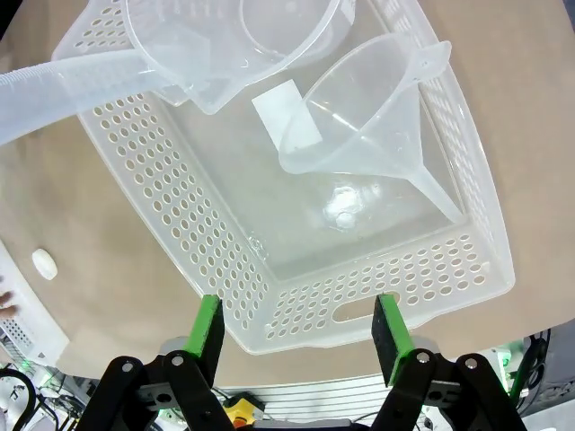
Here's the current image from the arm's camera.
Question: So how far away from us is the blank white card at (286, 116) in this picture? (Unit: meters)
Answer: 0.239 m.

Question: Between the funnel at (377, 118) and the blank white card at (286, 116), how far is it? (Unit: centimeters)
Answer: 6.9 cm.

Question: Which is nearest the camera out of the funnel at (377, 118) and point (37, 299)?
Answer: The funnel at (377, 118).

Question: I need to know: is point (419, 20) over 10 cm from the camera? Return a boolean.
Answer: True

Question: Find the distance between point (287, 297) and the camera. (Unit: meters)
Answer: 0.298 m.

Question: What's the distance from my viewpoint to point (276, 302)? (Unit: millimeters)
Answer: 297 mm.

